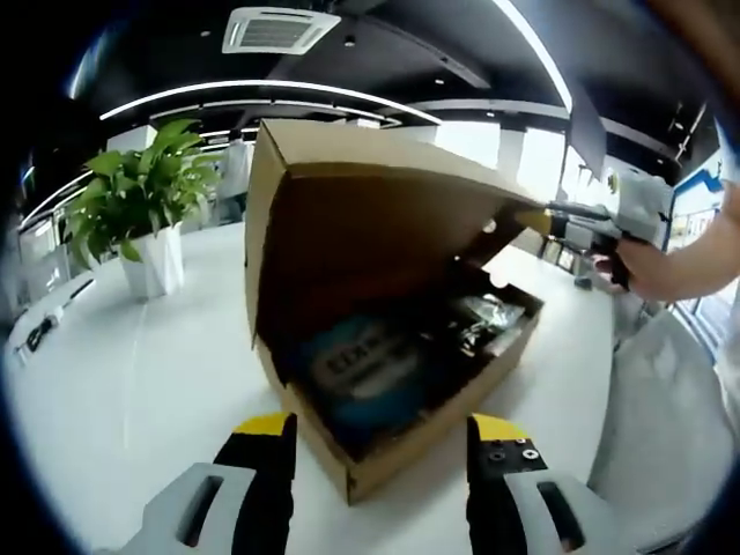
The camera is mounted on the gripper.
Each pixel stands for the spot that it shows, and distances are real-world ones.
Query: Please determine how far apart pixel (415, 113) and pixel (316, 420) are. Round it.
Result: Roughly 550 centimeters.
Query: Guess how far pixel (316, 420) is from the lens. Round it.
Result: I'd say 12 centimeters.
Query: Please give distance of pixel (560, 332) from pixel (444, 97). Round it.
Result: Roughly 468 centimeters.
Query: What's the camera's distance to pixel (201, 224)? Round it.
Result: It's roughly 235 centimeters from the lens.
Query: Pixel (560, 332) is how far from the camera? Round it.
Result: About 37 centimeters.
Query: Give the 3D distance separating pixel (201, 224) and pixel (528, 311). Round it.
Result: I get 336 centimeters.
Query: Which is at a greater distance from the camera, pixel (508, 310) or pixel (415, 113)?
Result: Looks like pixel (415, 113).
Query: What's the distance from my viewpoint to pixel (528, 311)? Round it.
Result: Looks like 28 centimeters.
